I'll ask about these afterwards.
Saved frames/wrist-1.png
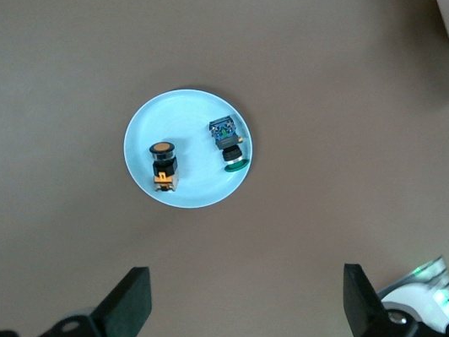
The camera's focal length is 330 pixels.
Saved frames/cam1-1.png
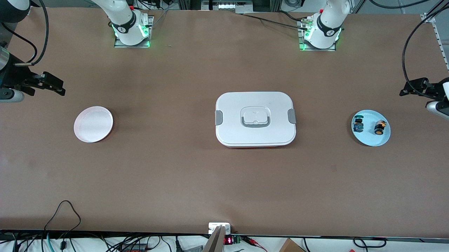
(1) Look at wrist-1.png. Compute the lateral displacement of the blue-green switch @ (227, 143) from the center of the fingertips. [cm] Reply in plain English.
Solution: Looks like 5.1 centimetres to the left.
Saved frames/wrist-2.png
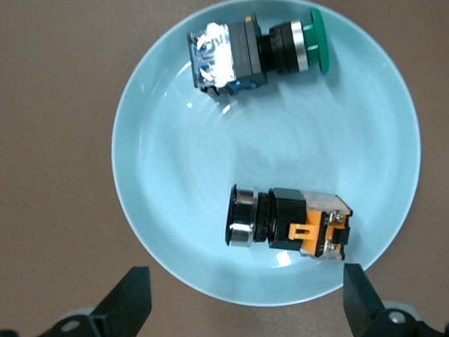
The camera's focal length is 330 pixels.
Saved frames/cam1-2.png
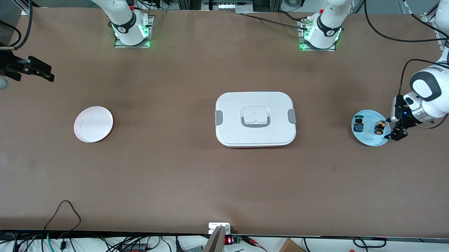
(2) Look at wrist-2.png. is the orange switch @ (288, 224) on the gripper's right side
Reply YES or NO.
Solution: YES
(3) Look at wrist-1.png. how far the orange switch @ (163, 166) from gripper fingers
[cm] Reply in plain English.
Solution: It's 33.4 centimetres.
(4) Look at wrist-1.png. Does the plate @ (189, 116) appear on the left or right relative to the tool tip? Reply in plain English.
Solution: Hmm, left.
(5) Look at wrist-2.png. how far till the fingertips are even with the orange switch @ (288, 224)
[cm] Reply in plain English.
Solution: Roughly 0.9 centimetres ahead of the tips.
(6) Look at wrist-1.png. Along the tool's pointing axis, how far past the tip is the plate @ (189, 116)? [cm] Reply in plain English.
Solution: Approx. 32.5 centimetres.
